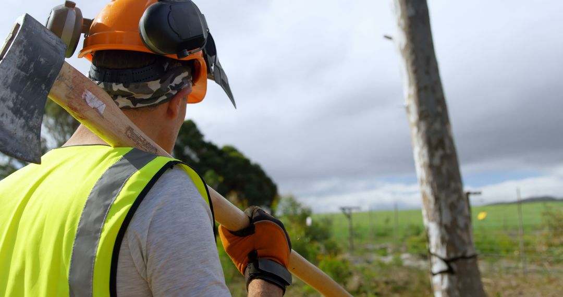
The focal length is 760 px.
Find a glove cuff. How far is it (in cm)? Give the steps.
Position in the image: (268, 273)
Edges: (246, 268), (291, 278)
Size in pixels = sqrt((291 - 246)^2 + (278 - 268)^2) = 46 px
Actual size: about 8.4 cm
Distance from the camera = focal length * actual size / size in pixels = 760 * 8.4 / 46 = 138.8 cm
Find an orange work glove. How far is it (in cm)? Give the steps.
Position in the image: (259, 248)
Edges: (245, 211), (284, 292)
Size in pixels = sqrt((284 - 245)^2 + (292 - 211)^2) = 90 px
Actual size: about 17.5 cm
Distance from the camera = focal length * actual size / size in pixels = 760 * 17.5 / 90 = 147.8 cm
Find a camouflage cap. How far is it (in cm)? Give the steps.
Position in the image: (150, 88)
Edges: (112, 97), (191, 77)
Size in pixels = sqrt((191 - 112)^2 + (97 - 77)^2) = 81 px
Actual size: about 13.8 cm
Distance from the camera = focal length * actual size / size in pixels = 760 * 13.8 / 81 = 129.5 cm
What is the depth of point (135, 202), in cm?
109.9
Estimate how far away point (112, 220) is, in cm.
109.3
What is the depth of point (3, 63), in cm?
111.6
